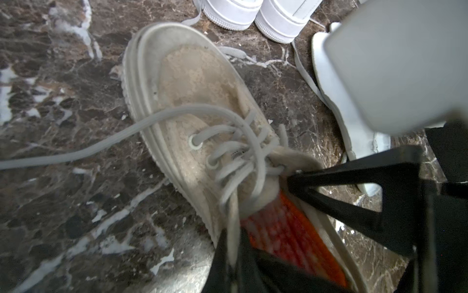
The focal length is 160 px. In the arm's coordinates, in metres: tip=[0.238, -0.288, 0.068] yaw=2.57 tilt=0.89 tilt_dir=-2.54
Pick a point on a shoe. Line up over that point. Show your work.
Shoe: at (283, 16)
Where the gripper would land: (202, 224)
Gap right in the image ≈ 0.081 m
Gap up in the image ≈ 0.223 m
Image right, in the arm's axes = (cos(yaw), sin(yaw)) = (cos(2.57), sin(2.57)) = (-0.841, 0.541)
Image up, in the arm's axes = (-sin(yaw), cos(yaw)) = (-0.541, -0.841)
Move = gap right · image right + gap up · image up = 0.081 · (-0.841, 0.541) + 0.223 · (-0.541, -0.841) = (-0.189, -0.144) m
New position = tip + move = (0.238, -0.288) + (-0.189, -0.144) = (0.049, -0.432) m
Distance to move = √((-0.189)² + (-0.144)²) = 0.238 m
Lined up already (within 0.02 m)? 0.238 ≥ 0.02, so no
